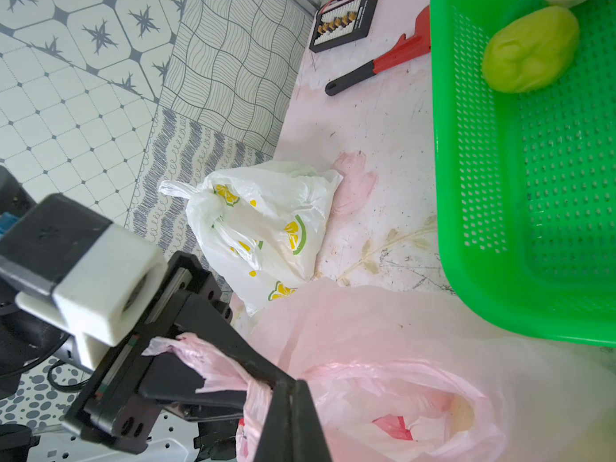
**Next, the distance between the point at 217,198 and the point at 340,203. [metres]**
0.205

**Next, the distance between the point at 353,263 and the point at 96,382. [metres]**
0.366

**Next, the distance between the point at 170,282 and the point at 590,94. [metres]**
0.396

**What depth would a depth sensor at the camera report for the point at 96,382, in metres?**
0.145

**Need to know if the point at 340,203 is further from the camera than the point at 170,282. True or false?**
True.

